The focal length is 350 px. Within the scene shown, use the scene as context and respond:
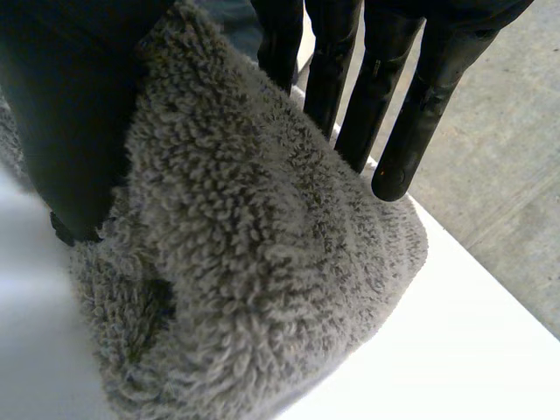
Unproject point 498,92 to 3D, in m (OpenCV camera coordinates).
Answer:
(0.381, -0.198, 0.587)

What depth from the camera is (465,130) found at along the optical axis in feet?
2.021

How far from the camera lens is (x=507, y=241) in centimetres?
55.5

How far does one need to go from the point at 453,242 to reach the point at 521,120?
0.231m

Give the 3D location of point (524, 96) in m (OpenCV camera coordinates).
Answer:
(0.407, -0.182, 0.562)

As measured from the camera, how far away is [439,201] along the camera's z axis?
63.0 cm

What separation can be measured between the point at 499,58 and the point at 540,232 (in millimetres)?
305

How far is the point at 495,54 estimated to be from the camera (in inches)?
23.50

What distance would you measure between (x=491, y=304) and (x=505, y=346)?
9.2cm

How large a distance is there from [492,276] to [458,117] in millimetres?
288

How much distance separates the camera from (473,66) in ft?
2.026

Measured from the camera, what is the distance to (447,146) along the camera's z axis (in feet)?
2.073

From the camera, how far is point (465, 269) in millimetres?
449

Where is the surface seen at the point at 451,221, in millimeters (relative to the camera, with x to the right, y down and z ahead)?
(312, 26, 613)

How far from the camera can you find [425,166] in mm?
654

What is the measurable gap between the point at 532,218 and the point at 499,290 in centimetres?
14.2

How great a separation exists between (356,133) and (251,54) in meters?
0.377

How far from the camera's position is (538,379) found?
288 millimetres
